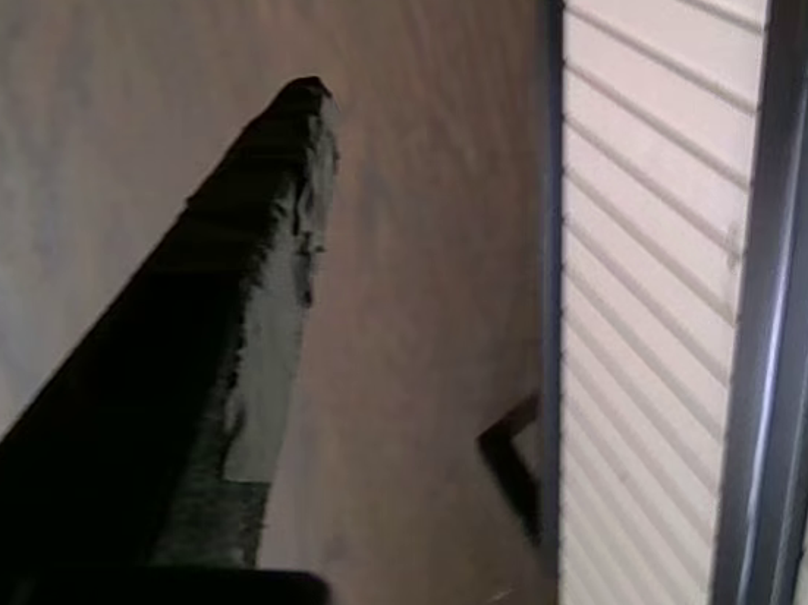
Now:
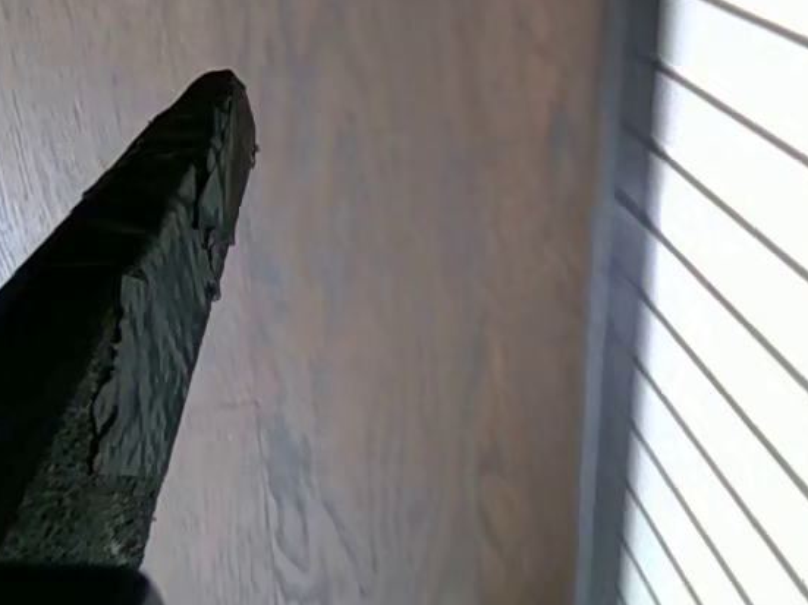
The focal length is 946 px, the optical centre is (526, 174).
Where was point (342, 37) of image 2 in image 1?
[89, 118]
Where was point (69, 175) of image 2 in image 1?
out of view
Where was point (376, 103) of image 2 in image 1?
[143, 189]
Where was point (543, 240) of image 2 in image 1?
[367, 316]
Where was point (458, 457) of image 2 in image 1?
[297, 553]
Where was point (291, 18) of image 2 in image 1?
[19, 102]
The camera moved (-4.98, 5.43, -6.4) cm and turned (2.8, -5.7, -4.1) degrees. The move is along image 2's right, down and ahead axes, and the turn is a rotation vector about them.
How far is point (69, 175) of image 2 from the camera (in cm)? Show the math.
Match in image 1: out of view, so can't triangulate
Depth by eye ~ 46.4 cm
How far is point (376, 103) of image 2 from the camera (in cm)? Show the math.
Match in image 1: (143, 189)
Lens distortion: small
Without the rotation = (143, 189) rotated by (-2.8, 5.7, 4.1) degrees = (246, 211)
Disparity in x = 246 - 376 = -130 px
Pixels from centre = 246 - 526 = -280 px
Depth = (focal length * move right - pixels from centre * move ahead) / disparity = (946 * (-4.98) - (-280) * (-6.4)) / (-130) = (-4711.08 - 1792) / (-130) = -6503.08 / (-130) = 50.0 cm
